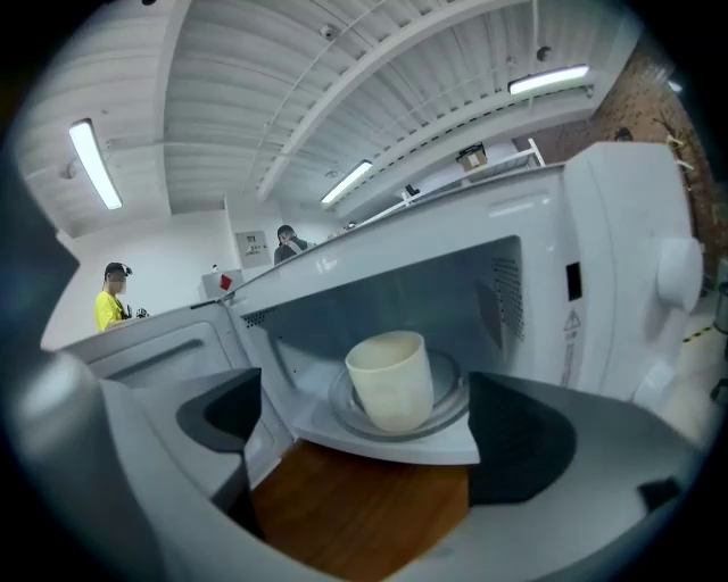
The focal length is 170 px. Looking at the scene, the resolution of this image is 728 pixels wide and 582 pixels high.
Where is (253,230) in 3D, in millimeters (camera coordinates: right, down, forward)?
(-1764, -957, 2383)

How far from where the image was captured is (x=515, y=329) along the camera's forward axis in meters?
0.103

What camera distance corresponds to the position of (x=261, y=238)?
96.83 inches

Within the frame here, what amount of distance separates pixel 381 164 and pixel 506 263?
3.390 m

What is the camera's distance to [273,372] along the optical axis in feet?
0.694

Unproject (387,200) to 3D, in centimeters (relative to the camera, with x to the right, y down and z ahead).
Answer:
(56.7, -212.6, 377.9)

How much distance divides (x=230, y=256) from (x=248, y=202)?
3.108 feet

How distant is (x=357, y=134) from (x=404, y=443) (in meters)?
3.020

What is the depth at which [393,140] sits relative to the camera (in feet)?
7.386

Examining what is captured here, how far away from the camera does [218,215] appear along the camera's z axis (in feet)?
7.042

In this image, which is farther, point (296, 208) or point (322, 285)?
point (296, 208)

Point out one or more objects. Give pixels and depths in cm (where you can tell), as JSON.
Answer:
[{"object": "glass turntable", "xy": [453, 400]}, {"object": "cream cup", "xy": [389, 377], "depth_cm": 13.4}]

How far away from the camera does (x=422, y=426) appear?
142mm

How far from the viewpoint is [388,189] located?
10.565 feet

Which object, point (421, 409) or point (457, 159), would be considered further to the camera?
point (457, 159)

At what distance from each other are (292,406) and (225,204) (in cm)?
322.5

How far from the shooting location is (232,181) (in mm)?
1960

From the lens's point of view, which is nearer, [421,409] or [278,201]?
[421,409]
